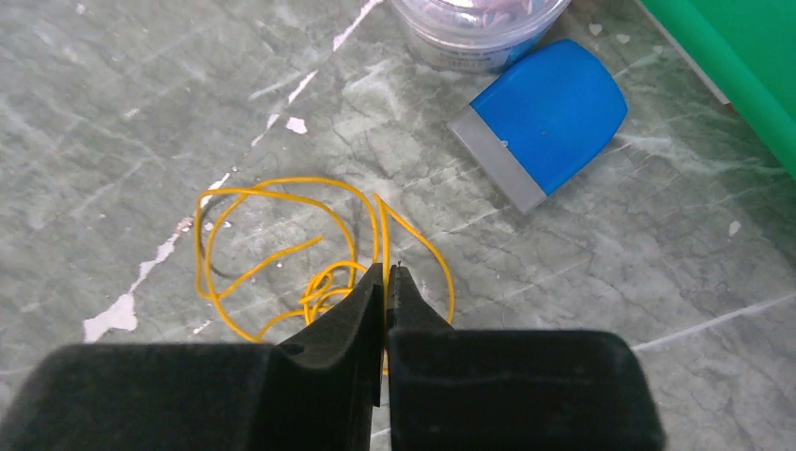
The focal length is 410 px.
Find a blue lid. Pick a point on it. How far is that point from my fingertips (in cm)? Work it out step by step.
Where the fingertips would meet: pixel (389, 274), depth ≈ 14.9 cm
Blue lid: pixel (551, 108), depth ≈ 13.7 cm
Ahead = object depth - fingertip depth = 13.7 - 14.9 = -1.2 cm
Right of the fingertips ≈ 5.5 cm
Down from the fingertips ≈ -5.7 cm
Straight-line distance = √(ahead² + right² + down²) = √((-1.2)² + 5.5² + (-5.7)²) = 8.0 cm
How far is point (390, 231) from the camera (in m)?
0.171
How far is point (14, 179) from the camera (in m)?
0.187
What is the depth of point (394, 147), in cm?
16.6
